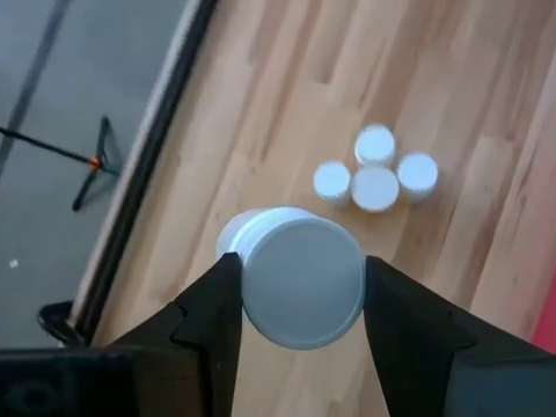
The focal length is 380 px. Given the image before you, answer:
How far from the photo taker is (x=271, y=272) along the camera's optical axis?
97mm

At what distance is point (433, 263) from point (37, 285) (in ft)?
5.29

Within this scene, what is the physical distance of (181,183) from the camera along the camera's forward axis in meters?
0.48

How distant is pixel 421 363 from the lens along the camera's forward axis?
72 millimetres

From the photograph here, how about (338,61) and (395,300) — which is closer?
(395,300)

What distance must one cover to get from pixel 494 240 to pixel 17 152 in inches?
73.17

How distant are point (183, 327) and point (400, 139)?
0.41 meters

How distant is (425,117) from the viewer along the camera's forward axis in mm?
426

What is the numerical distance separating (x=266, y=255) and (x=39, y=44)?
201.5cm

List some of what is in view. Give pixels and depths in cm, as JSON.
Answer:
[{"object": "white-capped bottle", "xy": [299, 278], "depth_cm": 9.8}]

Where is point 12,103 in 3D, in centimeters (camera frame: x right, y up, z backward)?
(-118.1, 46.6, -164.0)

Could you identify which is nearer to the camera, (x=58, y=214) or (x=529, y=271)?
(x=529, y=271)

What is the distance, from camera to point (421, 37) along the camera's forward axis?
440mm

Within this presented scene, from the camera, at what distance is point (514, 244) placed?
387 millimetres

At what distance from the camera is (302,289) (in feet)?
0.32

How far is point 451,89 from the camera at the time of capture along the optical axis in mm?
424

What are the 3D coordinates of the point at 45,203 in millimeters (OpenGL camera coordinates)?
(-972, 22, -1548)

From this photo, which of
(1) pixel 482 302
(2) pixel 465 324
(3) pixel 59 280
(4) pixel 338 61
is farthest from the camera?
(3) pixel 59 280
